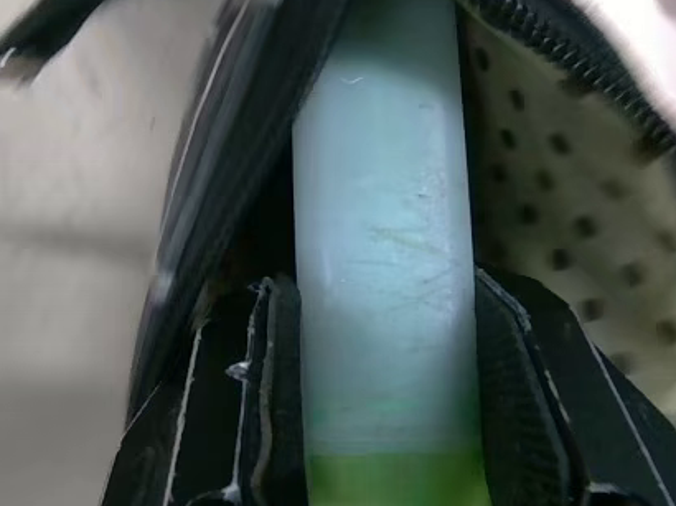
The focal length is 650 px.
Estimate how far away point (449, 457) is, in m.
0.08
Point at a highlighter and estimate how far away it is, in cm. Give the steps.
Position in the image: (380, 223)
Edge pixels: (301, 306), (474, 296)
Size in the image = sqrt((474 - 301)^2 + (306 - 296)^2) = 173 px
Real size ≈ 2.3 cm
Distance from the camera = focal length * real size / size in the image = 650 * 2.3 / 173 = 8.6 cm
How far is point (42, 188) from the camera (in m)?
0.17
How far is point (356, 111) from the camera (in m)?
0.09
